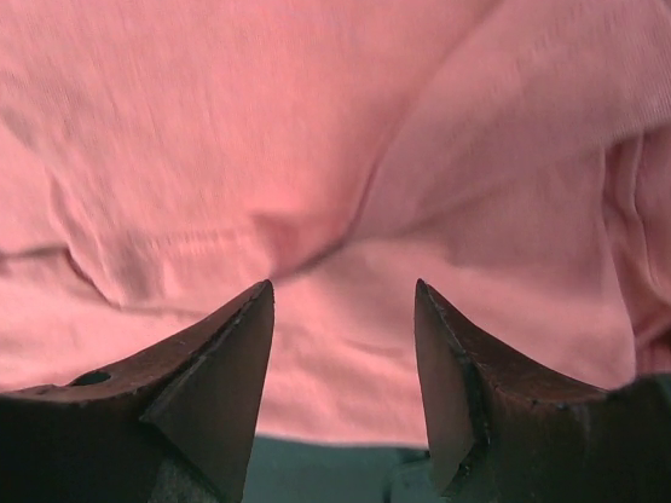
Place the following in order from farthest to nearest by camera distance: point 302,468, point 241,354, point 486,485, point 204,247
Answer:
point 302,468 > point 204,247 > point 241,354 > point 486,485

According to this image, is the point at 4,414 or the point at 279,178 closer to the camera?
the point at 4,414

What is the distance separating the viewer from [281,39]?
0.444ft

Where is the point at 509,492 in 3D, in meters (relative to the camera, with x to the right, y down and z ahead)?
(0.023, 0.031, 0.061)

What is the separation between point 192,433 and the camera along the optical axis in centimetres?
8.2

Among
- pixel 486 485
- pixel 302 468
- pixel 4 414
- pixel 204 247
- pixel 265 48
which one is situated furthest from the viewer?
pixel 302 468

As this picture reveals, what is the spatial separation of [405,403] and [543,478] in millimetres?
161

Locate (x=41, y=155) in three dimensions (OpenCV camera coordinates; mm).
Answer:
(-104, -34, 171)

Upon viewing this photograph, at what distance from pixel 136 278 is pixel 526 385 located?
0.17 meters

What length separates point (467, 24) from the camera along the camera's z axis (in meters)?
0.12

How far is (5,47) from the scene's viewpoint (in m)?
0.15

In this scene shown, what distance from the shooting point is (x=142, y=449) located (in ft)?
0.21

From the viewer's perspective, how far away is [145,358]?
0.295 ft

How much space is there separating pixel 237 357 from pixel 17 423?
0.207 feet

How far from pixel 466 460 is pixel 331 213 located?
105 mm

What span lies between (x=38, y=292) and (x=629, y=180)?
9.24 inches

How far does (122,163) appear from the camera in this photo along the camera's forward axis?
0.17 m

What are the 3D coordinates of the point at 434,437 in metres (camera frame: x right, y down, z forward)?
(0.023, 0.042, 0.109)

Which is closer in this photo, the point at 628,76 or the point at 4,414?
the point at 4,414

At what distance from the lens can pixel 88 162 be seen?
169mm

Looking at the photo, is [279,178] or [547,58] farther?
[279,178]

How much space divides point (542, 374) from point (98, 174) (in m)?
0.16

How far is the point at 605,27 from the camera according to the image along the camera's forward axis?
0.12 meters
